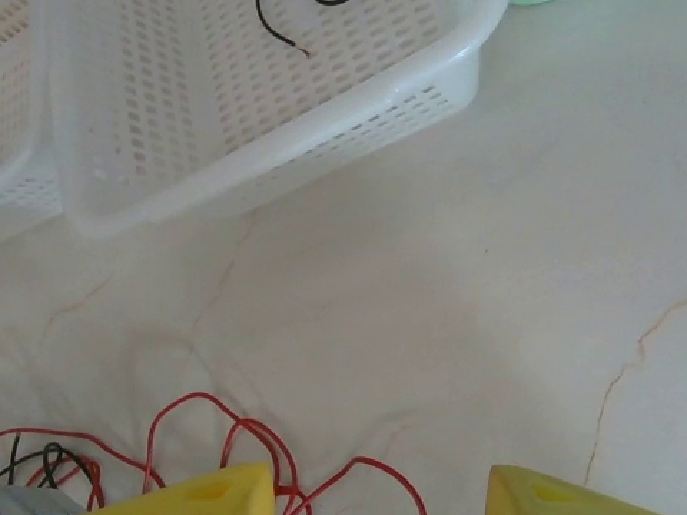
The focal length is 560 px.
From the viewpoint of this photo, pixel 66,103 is 350 millimeters away.
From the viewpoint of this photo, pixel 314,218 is 371 millimeters away.
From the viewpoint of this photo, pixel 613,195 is 285 millimeters away.
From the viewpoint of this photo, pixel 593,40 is 308 millimeters away.
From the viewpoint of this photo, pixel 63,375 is 455 millimeters away.
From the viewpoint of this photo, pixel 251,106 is 410 millimeters away.
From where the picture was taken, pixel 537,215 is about 302 millimeters away.
